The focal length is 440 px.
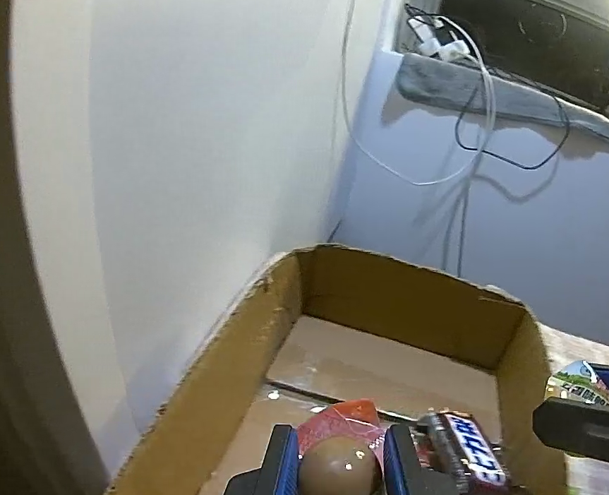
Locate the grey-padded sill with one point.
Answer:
(525,102)

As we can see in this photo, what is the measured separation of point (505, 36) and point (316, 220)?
110.5 centimetres

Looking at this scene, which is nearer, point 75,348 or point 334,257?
point 75,348

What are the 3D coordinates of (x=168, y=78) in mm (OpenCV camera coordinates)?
(-64, -82, 188)

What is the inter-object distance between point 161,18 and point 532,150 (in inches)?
25.64

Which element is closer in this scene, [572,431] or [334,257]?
[572,431]

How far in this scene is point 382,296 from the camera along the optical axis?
11.76 inches

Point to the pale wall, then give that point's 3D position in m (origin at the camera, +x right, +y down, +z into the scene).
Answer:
[209,104], at (-0.054, -0.082, 0.234)

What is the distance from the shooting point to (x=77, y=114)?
131mm

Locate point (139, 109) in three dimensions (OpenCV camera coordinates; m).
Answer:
(-0.072, -0.062, 0.174)

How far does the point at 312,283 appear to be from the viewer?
0.310 meters

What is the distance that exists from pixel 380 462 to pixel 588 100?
1528 mm

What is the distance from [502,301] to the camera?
0.877 ft

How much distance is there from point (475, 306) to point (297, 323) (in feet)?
0.411

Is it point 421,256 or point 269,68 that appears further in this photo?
point 421,256

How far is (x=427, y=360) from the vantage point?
0.289 metres

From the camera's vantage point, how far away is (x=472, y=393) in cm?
26.3

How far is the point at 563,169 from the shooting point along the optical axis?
63.6cm

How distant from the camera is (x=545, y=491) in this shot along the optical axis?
0.152 metres
